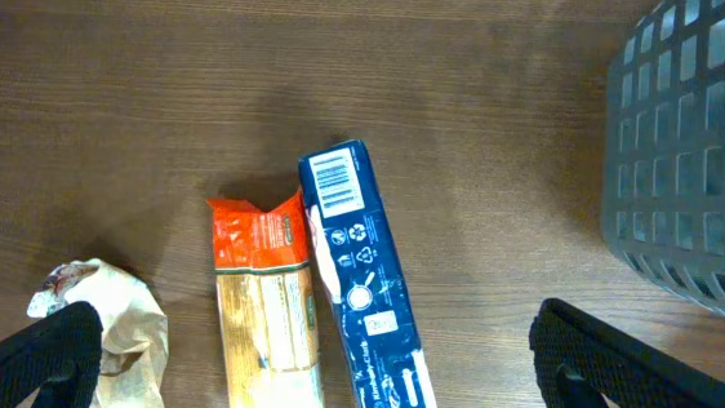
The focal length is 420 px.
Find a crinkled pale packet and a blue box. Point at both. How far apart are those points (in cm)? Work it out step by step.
Crinkled pale packet: pixel (87, 280), depth ≈ 32.6 cm
Blue box: pixel (356, 255), depth ≈ 30.1 cm
Difference across the image ≈ 21.1 cm
Depth difference = 32.6 − 30.1 = 2.5 cm
Straight-line distance = √(difference across the image² + depth difference²) = √(21.1² + 2.5²) = 21.2 cm
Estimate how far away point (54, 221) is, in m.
0.397
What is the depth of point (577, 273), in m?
0.363
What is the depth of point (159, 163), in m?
0.395
